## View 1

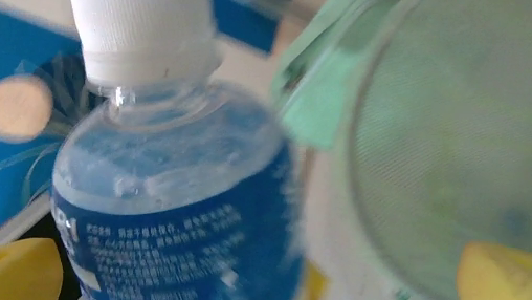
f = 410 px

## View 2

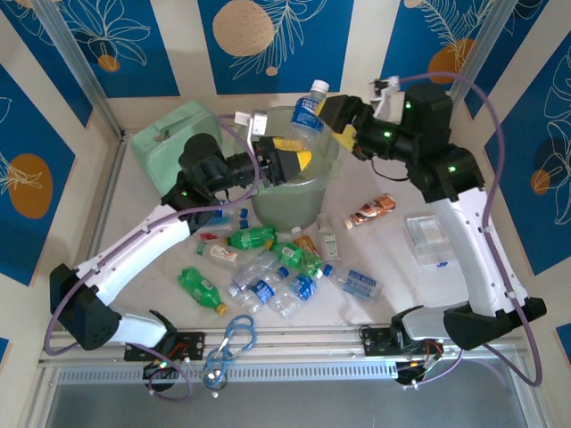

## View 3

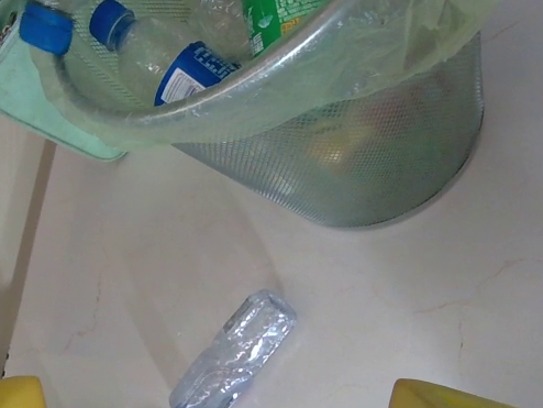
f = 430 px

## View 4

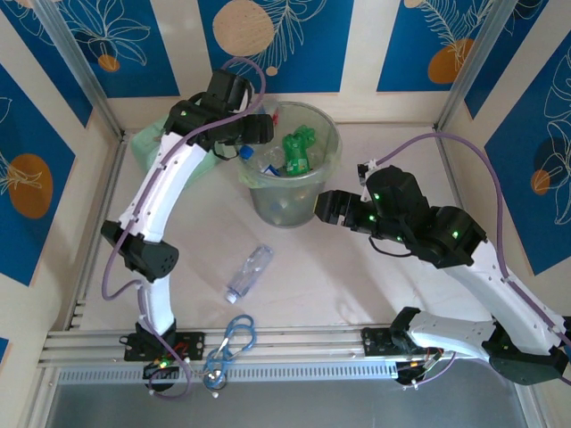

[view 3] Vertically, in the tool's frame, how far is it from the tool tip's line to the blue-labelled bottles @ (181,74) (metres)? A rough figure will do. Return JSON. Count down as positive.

{"down_m": -0.05}

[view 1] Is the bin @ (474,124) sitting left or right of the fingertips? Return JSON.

{"value": "right"}

